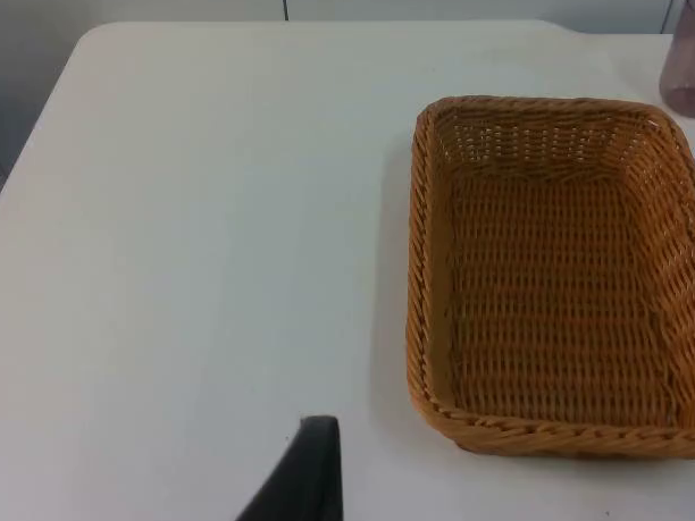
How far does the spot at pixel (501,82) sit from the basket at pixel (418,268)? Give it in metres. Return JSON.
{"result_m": 0.305}

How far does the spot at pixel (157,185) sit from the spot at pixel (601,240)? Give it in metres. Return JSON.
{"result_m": 0.367}

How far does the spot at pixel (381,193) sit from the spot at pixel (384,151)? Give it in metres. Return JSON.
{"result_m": 0.056}

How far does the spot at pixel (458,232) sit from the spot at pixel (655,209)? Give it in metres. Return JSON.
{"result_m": 0.150}

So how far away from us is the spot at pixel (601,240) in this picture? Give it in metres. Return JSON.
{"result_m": 0.535}

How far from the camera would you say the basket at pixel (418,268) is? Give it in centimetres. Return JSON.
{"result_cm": 46.9}

